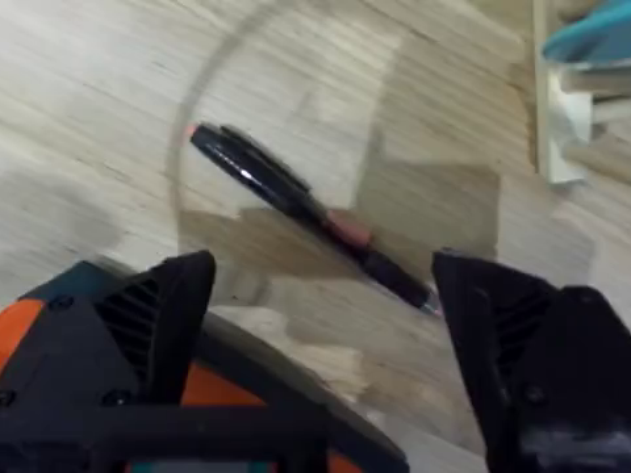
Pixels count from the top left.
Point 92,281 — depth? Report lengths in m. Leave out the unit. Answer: 0.227
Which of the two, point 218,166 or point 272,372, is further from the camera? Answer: point 272,372
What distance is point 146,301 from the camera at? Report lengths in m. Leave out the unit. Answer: 0.172
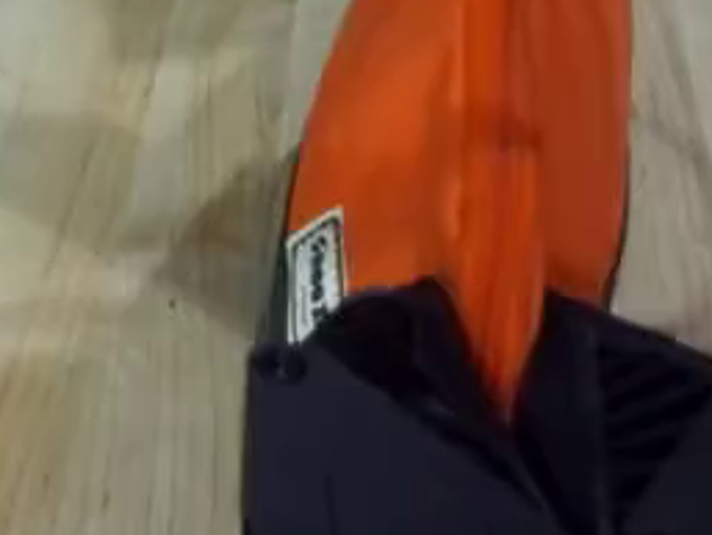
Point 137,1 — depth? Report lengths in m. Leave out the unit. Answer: 0.366
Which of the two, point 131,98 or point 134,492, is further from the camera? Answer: point 131,98
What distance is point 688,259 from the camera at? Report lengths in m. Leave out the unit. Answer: 0.311
